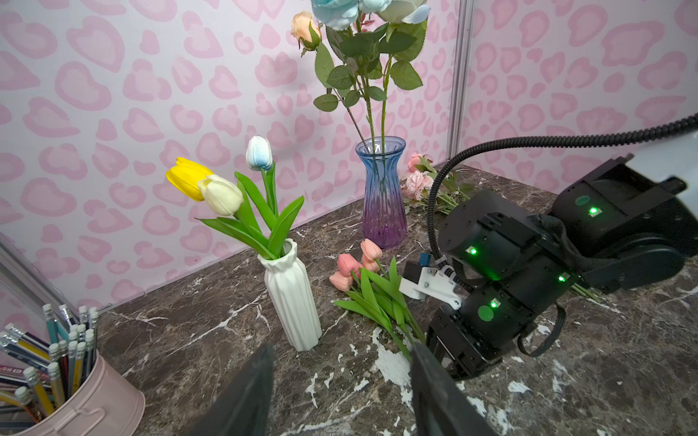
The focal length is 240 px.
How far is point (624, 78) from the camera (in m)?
0.525
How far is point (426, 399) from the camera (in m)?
0.077
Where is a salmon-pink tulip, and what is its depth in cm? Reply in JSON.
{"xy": [372, 250], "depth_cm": 48.2}
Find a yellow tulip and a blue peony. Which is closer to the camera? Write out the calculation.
Yellow tulip: at (185, 174), depth ≈ 24.2 cm
Blue peony: at (343, 15), depth ≈ 20.8 cm
Depths: 20.8 < 24.2
Closer to the camera: blue peony
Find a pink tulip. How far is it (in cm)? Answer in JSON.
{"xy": [343, 282], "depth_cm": 48.1}
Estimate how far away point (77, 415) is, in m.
0.284
